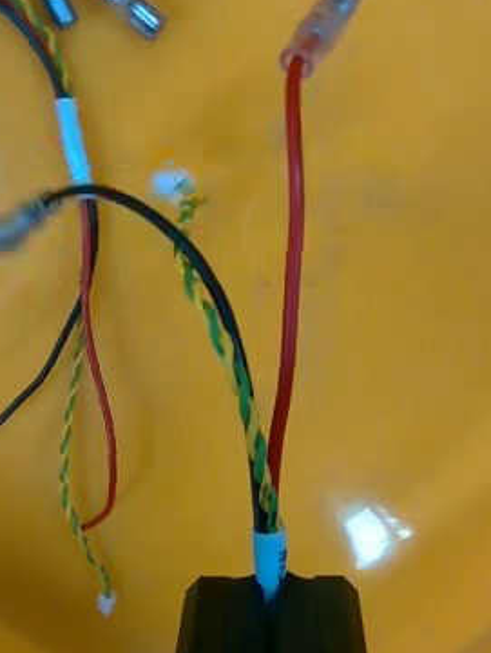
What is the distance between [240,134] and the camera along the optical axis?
168mm

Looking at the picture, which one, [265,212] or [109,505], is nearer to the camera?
[265,212]

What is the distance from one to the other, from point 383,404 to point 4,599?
0.13 m

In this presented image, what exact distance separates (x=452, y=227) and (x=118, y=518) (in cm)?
12.2

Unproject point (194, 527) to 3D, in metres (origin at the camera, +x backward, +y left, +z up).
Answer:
(-0.212, 0.014, -0.057)

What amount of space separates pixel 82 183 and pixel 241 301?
49mm

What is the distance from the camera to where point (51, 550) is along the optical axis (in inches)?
8.44

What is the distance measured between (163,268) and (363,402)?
0.07m

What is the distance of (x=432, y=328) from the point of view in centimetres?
18.8

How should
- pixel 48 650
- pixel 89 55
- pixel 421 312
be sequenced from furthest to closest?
pixel 48 650 → pixel 421 312 → pixel 89 55

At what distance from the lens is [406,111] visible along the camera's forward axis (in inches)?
6.54

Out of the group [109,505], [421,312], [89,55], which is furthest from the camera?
[109,505]

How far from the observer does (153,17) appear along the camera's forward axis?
152 millimetres

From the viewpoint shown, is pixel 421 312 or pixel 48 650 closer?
pixel 421 312

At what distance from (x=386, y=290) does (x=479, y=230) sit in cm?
2.8

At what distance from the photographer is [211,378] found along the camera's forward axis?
19.3 cm

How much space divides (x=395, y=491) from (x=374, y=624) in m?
0.05

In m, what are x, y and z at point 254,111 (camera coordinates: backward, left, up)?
(-0.166, -0.002, 0.051)

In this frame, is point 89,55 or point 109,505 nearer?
point 89,55

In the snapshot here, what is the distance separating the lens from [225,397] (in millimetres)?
195

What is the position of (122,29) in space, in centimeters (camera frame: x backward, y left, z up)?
(-15.8, 2.8, 6.8)

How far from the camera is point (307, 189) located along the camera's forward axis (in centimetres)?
17.3

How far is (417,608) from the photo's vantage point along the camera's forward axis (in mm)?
225
